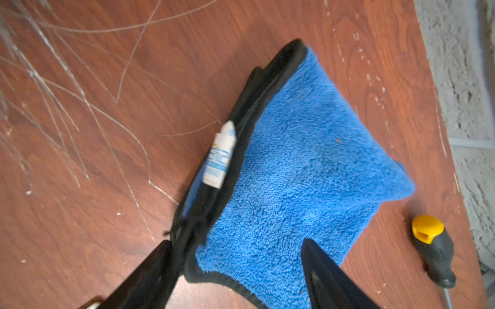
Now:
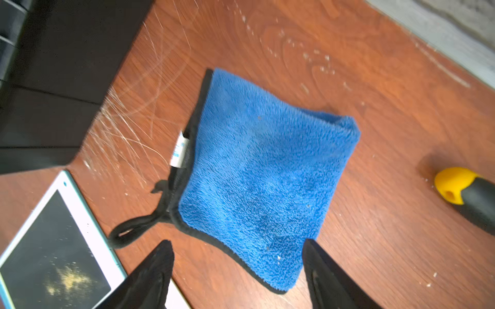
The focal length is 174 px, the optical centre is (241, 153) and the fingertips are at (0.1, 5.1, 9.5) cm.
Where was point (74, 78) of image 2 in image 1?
out of view
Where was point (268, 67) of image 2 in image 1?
[331, 70]
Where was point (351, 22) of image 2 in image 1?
[411, 63]
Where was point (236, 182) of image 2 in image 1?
[274, 209]
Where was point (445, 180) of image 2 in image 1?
[425, 225]
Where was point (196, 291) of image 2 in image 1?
out of view
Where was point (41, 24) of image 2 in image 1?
out of view
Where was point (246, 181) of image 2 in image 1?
[286, 208]
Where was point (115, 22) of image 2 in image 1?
out of view
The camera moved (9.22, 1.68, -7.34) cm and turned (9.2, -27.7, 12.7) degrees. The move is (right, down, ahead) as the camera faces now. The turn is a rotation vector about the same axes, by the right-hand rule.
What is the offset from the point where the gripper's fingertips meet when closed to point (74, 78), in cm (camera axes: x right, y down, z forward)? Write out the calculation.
In image 1: out of view, so can't triangulate
Depth by eye ≈ 18.4 cm
Right of the camera ≈ -17.7 cm
Down from the camera ≈ -7.4 cm
From the fingertips = (right, down, depth) - fingertips = (-17.7, -7.4, 18.4) - (0.1, 5.1, 9.5) = (-17.8, -12.5, 8.9) cm
Would closing now pinch that exact spot? no
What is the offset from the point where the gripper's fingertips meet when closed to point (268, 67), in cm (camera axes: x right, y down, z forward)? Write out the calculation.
In image 1: (331, 70)
Lens distortion: small
With the camera's turn undone = (331, 70) rotated by (-9.2, 27.7, -12.7) degrees = (438, 39)
Parallax in x = 438 - 268 = 170 px
Pixels from centre = 438 - 241 = 197 px
Depth = (focal length · move right - pixels from centre · move ahead) / parallax = (174 · 9.22 - 197 · (-7.34)) / 170 = (1604.28 - (-1445.98)) / 170 = 3050.26 / 170 = 17.9 cm
Right of the camera ≈ 2.8 cm
Down from the camera ≈ -8.2 cm
From the fingertips = (right, down, depth) - fingertips = (2.8, -8.2, 17.9) - (0.1, 5.1, 9.5) = (2.7, -13.3, 8.4) cm
Would closing now pinch that exact spot? no
